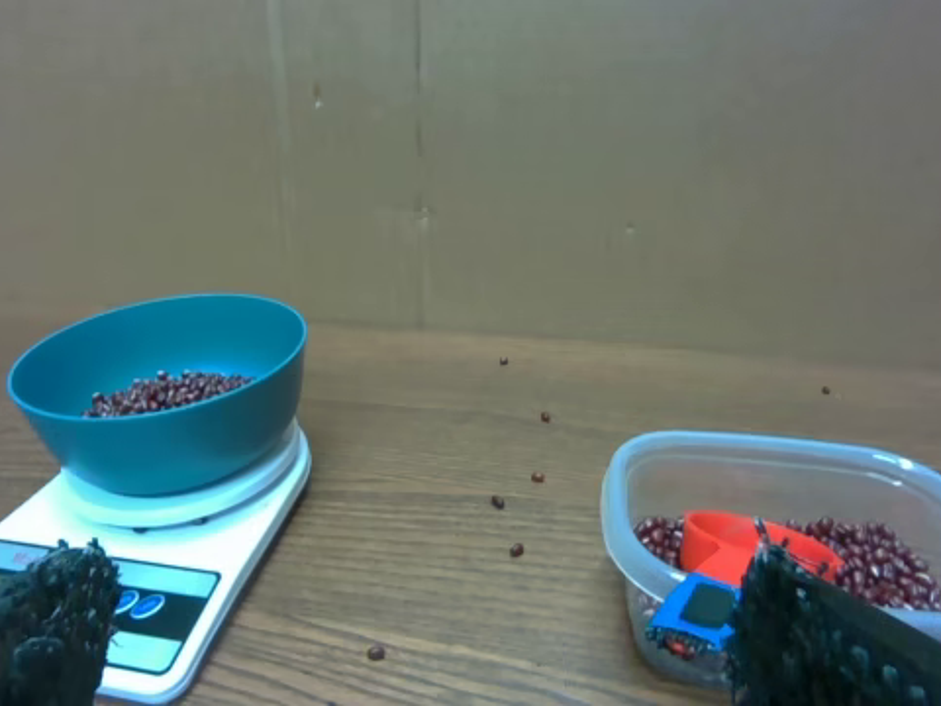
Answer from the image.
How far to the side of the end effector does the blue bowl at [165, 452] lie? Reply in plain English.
Measured left/right from the fingertips, the blue bowl sits 13.5 centimeters left.
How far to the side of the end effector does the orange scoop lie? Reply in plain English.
Measured left/right from the fingertips, the orange scoop sits 12.0 centimeters right.
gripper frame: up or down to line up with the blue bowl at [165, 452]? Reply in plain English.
For pointing at the blue bowl at [165, 452], the required vertical shift in gripper coordinates is down.
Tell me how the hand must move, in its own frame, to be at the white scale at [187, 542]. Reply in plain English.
Measured from the fingertips in gripper coordinates, the white scale at [187, 542] lies 13.2 centimeters left, 16.4 centimeters down and 19.4 centimeters forward.
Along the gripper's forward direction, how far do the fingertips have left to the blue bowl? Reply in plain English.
Along where the gripper points, the separation between its tips and the blue bowl is 19.7 centimeters.
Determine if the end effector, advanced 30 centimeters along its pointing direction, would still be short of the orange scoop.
No.
